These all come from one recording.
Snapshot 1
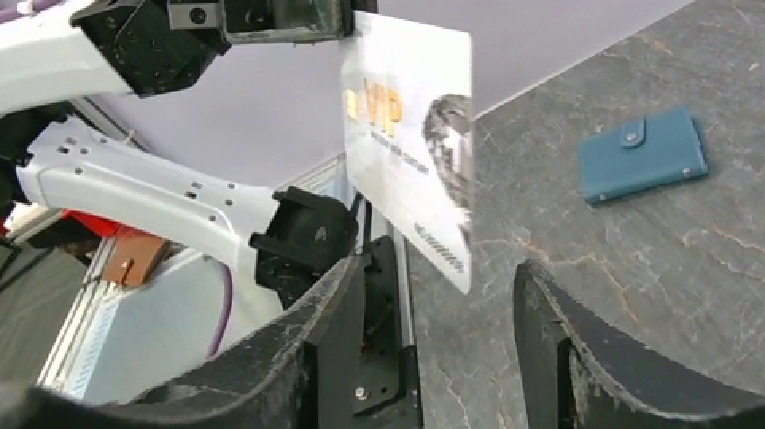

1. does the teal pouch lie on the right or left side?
right
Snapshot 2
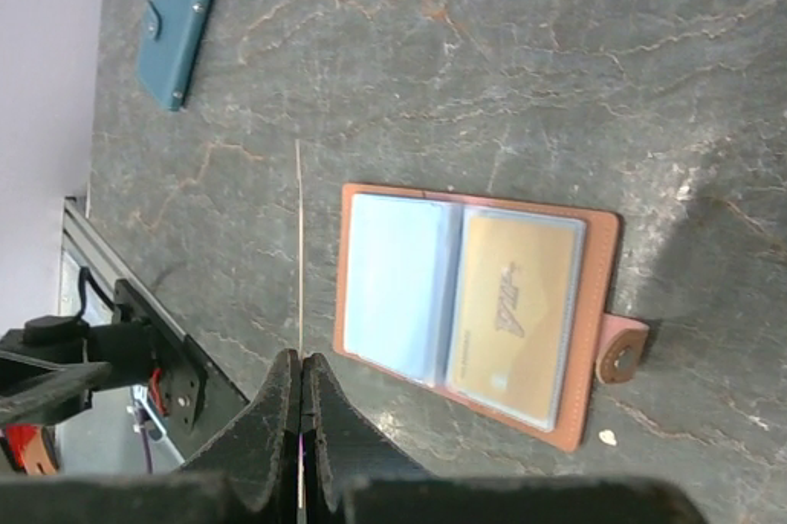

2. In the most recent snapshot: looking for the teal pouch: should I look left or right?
left
